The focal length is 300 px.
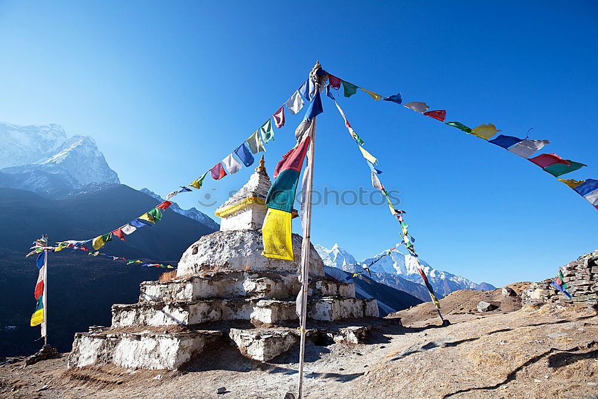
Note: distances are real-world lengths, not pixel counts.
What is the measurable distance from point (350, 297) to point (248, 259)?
3.62 m

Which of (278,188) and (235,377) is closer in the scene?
(278,188)

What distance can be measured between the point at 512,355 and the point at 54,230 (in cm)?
5490

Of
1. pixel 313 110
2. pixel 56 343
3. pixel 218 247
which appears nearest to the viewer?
pixel 313 110

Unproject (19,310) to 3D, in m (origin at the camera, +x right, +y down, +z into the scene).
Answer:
(-23.21, 9.23, 24.58)

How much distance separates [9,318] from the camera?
2339 cm

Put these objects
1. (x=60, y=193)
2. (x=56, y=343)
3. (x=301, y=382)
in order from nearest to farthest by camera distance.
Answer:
1. (x=301, y=382)
2. (x=56, y=343)
3. (x=60, y=193)

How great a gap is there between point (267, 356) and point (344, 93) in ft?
19.2

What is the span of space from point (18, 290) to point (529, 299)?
37.3 meters

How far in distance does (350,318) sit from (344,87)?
7.05 m

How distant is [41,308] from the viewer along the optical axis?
11.8 meters

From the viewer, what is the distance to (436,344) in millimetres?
5965

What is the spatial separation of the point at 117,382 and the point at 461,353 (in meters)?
7.41

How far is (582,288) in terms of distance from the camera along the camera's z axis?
736cm

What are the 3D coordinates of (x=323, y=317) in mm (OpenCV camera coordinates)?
(723, 3519, 8844)

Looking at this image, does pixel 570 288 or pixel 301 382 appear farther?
pixel 570 288

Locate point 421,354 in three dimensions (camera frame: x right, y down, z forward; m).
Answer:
(2.24, 2.83, 5.40)

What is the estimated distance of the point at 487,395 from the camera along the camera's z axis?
12.2 ft

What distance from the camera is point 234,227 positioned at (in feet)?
39.1

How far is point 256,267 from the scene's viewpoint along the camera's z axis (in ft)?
32.4

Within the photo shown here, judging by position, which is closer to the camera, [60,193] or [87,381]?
[87,381]

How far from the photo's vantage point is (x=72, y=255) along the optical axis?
36.0 meters

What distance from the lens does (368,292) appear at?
49750 mm
